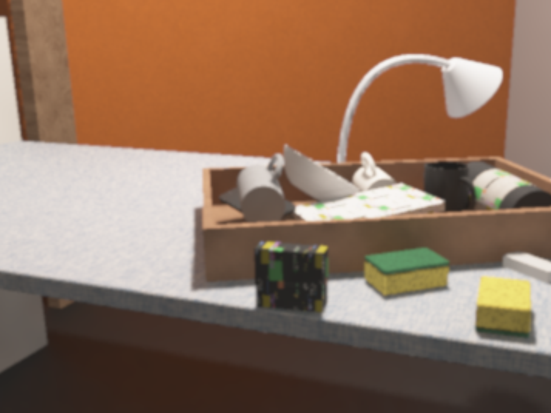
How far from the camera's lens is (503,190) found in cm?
99.9

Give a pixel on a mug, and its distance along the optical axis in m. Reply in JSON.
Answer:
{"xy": [261, 191], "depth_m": 0.957}

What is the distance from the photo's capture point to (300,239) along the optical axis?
0.868m

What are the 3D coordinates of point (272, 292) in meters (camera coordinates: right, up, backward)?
(-0.003, -0.103, -0.773)

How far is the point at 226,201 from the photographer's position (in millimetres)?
1108

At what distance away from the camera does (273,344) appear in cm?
217.1

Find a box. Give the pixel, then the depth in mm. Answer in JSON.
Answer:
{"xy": [290, 276], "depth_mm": 761}

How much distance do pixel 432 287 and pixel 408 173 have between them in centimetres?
48.1

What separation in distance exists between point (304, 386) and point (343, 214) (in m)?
1.046

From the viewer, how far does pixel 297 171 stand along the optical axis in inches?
43.05

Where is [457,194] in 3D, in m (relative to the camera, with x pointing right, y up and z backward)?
(0.308, 0.019, -1.064)

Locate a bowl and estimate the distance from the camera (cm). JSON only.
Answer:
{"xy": [315, 177], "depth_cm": 107.7}

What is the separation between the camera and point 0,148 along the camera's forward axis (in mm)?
1919

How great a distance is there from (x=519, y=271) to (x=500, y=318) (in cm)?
20.9

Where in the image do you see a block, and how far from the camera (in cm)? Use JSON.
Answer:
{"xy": [533, 267], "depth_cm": 84.4}

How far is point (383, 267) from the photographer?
0.807 metres

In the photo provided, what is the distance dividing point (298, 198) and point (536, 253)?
488 millimetres

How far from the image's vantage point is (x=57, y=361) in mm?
2118
